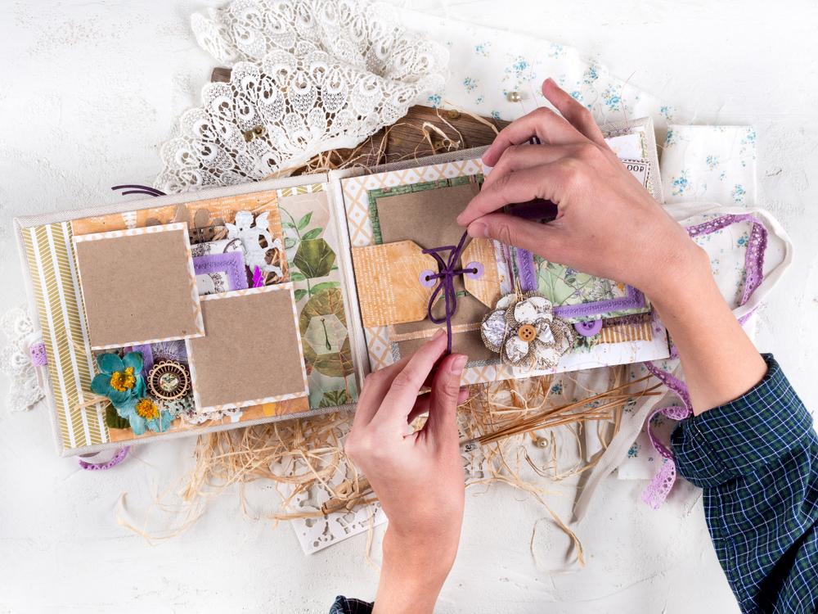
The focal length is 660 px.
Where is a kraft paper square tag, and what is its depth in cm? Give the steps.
Pixel: (139, 286)
Endpoints: (83, 235), (193, 336)
Size in the image = √((193 - 83)² + (336 - 235)²) = 149 px
Physical size ≈ 10.4 cm
Depth = focal length · physical size / size in the image = 660 · 10.4 / 149 = 46.1 cm
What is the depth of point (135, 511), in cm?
54.9
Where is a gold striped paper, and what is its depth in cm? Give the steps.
Pixel: (64, 331)
Endpoints: (46, 225), (83, 444)
Size in the image = √((83 - 46)² + (444 - 225)²) = 222 px
Physical size ≈ 16.1 cm
Depth = focal length · physical size / size in the image = 660 · 16.1 / 222 = 47.9 cm
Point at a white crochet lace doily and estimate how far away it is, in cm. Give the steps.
Pixel: (284, 115)
Endpoints: (164, 156), (414, 85)
Size in the image = √((414 - 164)² + (156 - 85)²) = 260 px
Physical size ≈ 19.5 cm
Depth = focal length · physical size / size in the image = 660 · 19.5 / 260 = 49.5 cm
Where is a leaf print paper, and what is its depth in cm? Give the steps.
Pixel: (317, 295)
Endpoints: (301, 187), (335, 404)
Size in the image = √((335 - 301)² + (404 - 187)²) = 220 px
Physical size ≈ 15.9 cm
Depth = focal length · physical size / size in the image = 660 · 15.9 / 220 = 47.7 cm
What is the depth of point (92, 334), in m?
0.464
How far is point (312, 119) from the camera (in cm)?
49.1
